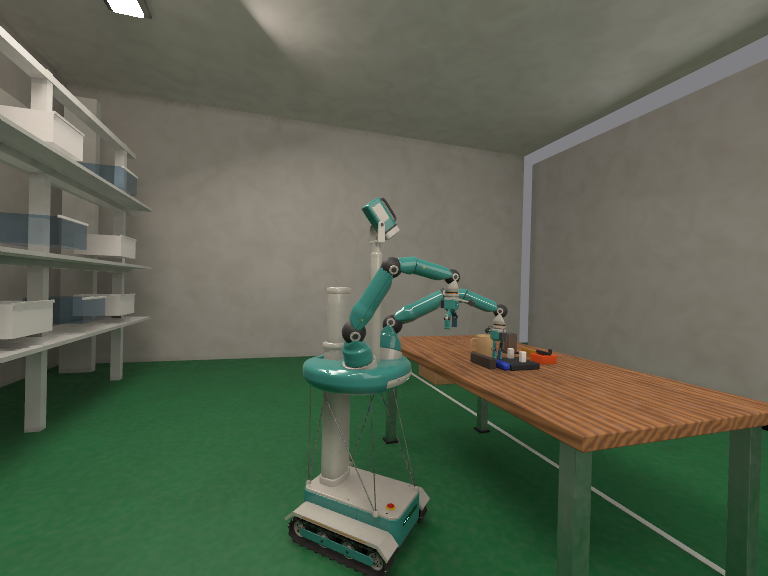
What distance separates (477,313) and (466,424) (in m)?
4.12

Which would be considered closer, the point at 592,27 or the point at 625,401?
the point at 625,401

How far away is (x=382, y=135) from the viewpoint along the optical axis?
6515mm

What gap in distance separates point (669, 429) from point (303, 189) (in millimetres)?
5862

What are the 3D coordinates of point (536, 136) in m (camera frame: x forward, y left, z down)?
(6.463, -2.748, -2.730)

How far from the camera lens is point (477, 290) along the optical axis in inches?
281.54

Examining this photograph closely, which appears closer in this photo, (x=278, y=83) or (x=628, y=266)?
(x=278, y=83)

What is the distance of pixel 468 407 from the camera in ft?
12.21

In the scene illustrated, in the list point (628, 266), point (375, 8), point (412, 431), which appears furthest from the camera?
point (628, 266)

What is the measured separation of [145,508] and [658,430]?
2.42 metres

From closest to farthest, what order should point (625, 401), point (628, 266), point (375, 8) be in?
point (625, 401) < point (375, 8) < point (628, 266)

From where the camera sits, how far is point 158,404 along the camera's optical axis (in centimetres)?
357.5

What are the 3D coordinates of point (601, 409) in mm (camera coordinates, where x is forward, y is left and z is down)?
(1268, -769, 429)

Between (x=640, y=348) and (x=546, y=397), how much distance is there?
17.506 ft

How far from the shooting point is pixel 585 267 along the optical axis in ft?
21.44

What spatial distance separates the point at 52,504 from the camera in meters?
1.96

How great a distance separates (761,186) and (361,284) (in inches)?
214.04

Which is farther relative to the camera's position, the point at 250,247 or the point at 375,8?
the point at 250,247

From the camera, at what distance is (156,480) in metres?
2.22

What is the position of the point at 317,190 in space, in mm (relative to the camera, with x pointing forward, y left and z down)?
(6175, 1145, -1678)

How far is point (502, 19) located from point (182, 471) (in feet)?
15.99

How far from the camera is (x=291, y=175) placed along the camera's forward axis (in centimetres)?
604.2

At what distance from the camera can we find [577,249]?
22.030 feet
